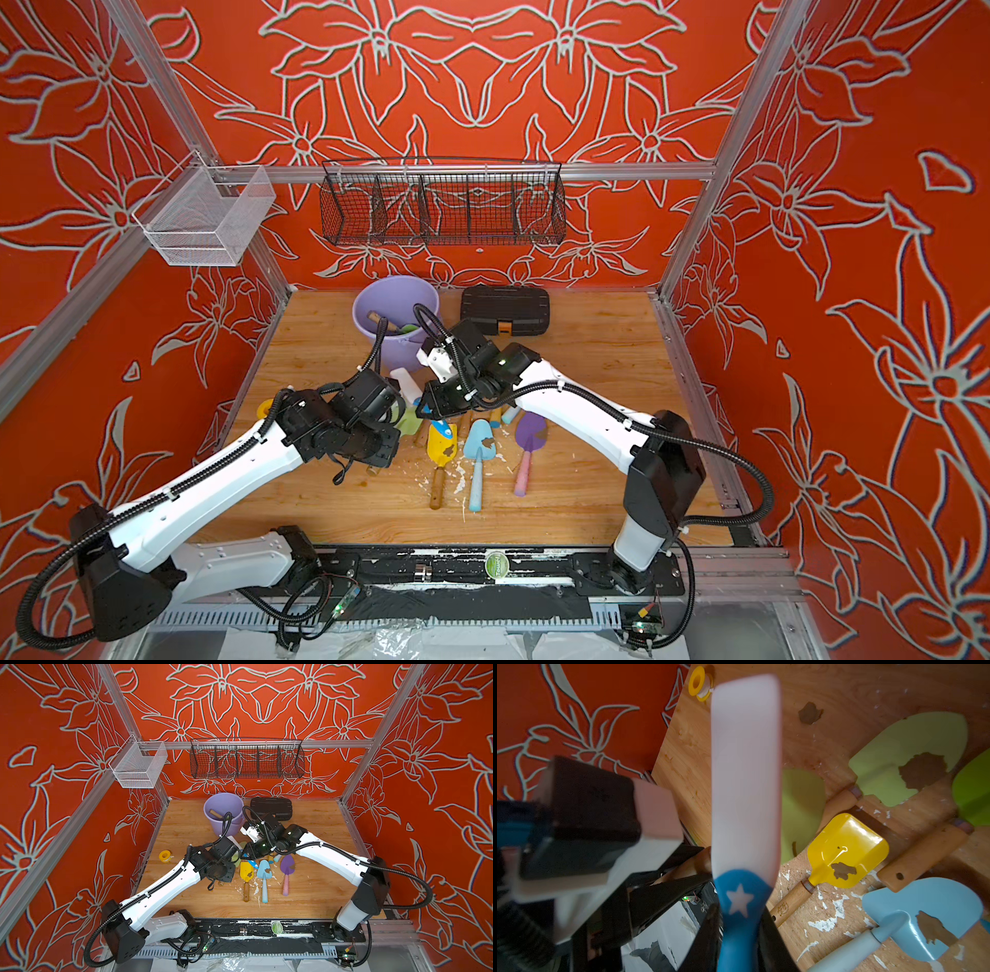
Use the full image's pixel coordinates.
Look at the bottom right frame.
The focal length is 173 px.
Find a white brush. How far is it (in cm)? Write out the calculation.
Position in the image: (745, 770)
Edge pixels: (712, 823), (781, 823)
Apparent size = 781 - 712 = 69 px
Actual size ≈ 2.9 cm
Distance from the camera = focal length * actual size / apparent size = 173 * 2.9 / 69 = 7.3 cm
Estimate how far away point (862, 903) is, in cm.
21.4
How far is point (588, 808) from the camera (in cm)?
6.1
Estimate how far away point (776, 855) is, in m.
0.069
